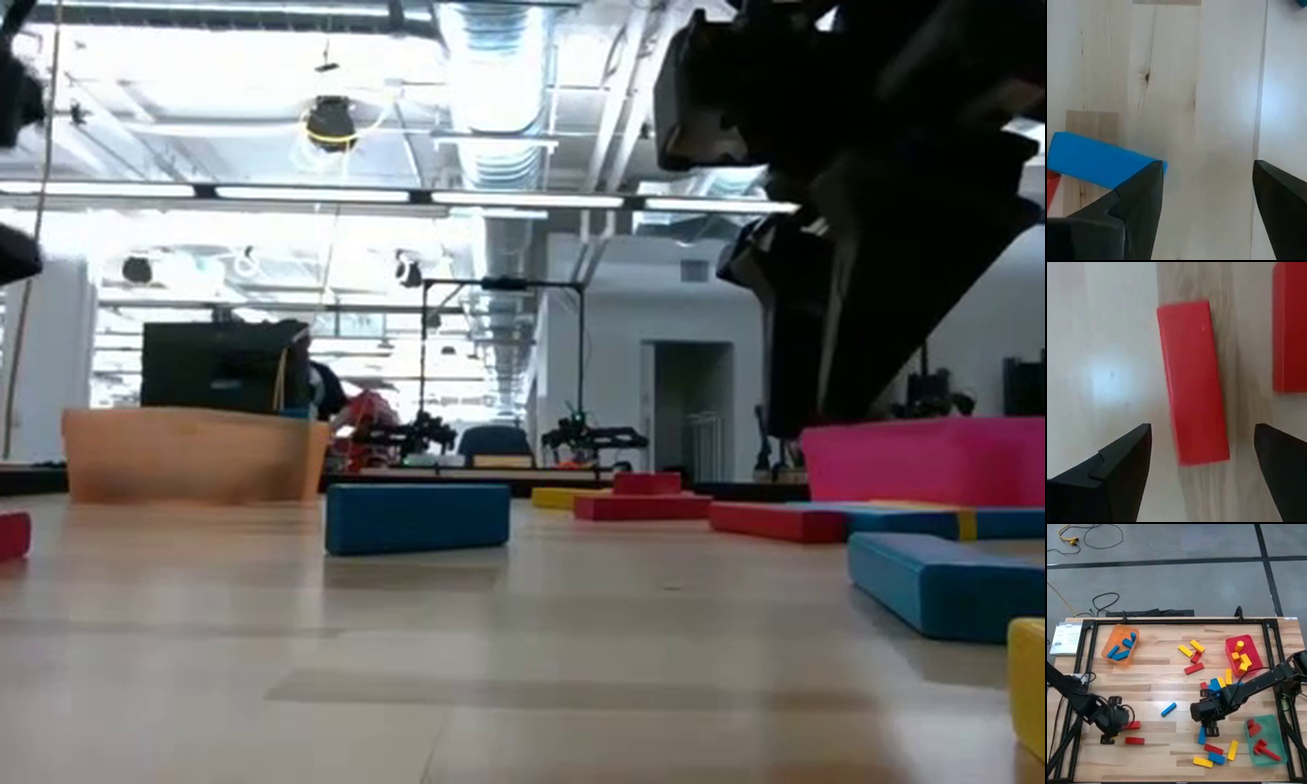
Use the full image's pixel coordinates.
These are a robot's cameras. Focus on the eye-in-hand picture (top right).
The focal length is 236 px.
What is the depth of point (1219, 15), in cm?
15.5
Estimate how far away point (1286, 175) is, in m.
0.087
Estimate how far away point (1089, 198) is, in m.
0.164
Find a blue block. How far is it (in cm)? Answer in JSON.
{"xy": [1098, 162], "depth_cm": 14.8}
